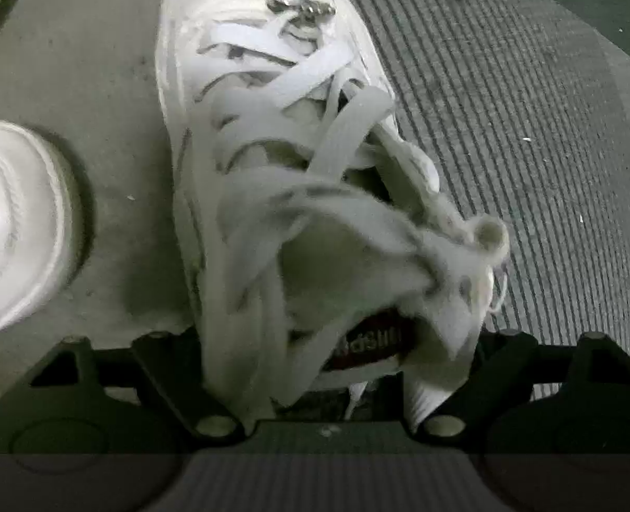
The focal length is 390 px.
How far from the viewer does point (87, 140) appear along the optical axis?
19.5 centimetres

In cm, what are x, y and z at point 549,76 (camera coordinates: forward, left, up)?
(27.3, -20.8, 15.7)

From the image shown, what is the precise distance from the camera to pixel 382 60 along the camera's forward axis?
0.235 meters

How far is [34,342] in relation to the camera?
0.192 m

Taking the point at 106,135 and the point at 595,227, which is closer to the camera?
the point at 106,135

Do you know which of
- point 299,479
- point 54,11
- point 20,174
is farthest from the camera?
point 54,11

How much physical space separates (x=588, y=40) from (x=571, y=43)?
0.038m

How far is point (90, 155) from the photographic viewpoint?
0.643ft

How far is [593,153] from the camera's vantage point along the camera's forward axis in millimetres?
290

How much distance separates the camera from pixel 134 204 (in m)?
0.205

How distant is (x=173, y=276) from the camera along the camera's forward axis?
0.697 ft

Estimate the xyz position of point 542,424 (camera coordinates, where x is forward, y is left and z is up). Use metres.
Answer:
(0.053, -0.038, -0.029)

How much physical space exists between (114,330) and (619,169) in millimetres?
459

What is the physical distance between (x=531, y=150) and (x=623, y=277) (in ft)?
0.608

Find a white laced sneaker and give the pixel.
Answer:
[273, 117]

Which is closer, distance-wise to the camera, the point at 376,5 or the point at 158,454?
the point at 158,454

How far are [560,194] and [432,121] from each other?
137mm

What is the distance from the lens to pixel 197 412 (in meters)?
0.064
